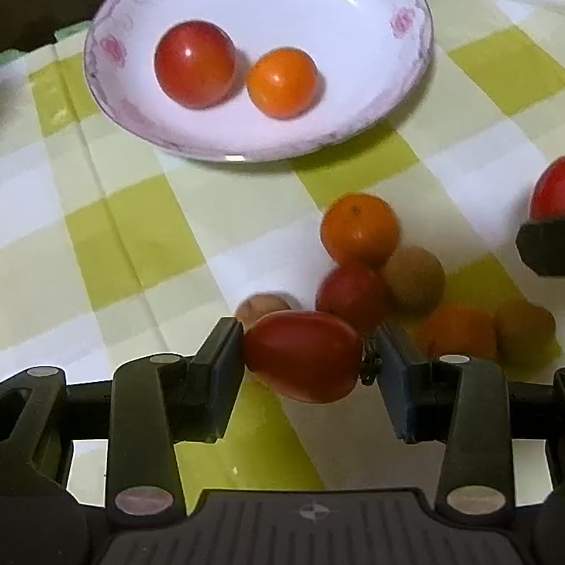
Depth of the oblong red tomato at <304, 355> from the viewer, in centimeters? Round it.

14cm

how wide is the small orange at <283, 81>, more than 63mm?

Nope

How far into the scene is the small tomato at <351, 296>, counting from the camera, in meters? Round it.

0.22m

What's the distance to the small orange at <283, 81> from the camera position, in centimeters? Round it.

26cm

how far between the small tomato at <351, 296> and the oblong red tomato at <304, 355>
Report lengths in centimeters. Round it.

7cm

